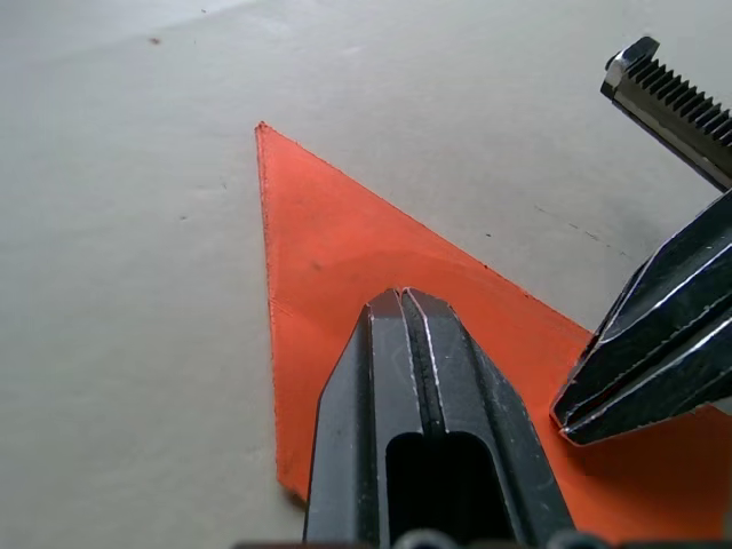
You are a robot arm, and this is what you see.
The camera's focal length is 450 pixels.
1. What's the camera depth reading for the paper at pixel (343,264), in millimeters?
104mm
2. How much more distant from the viewpoint is the surface at (509,109) than the surface at (198,113), in millimeters?
29mm
3. Please tell me the depth of the surface at (464,299) as seen from the camera. (in millimeters)
106mm
4. What's the camera depth reading for the surface at (559,452), in millimeters?
88mm
